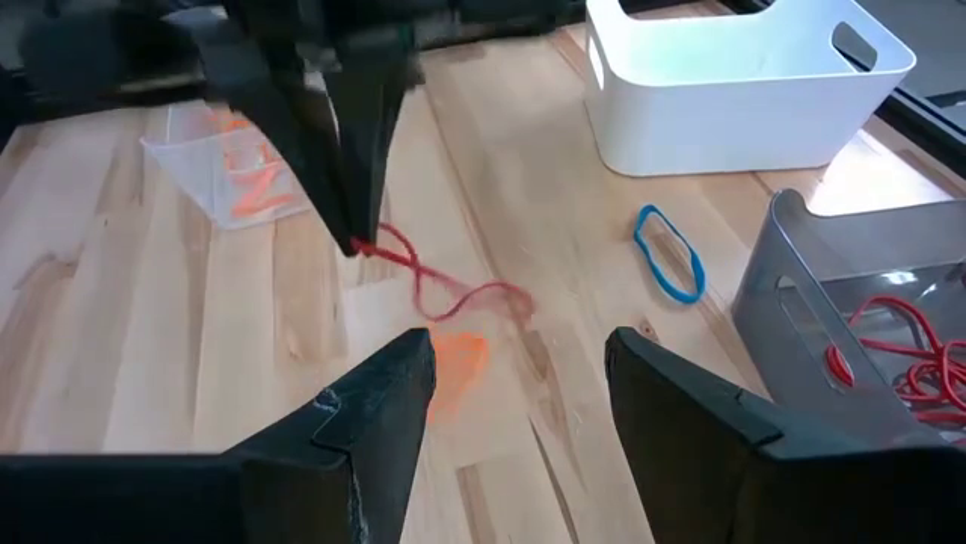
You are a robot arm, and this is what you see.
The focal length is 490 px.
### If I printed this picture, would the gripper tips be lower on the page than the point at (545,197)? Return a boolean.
true

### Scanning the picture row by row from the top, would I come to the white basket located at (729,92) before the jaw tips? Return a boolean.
true

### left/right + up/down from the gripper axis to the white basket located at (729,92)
right by 5.8 inches and up by 2.0 inches

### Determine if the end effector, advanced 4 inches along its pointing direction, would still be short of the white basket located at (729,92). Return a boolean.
true

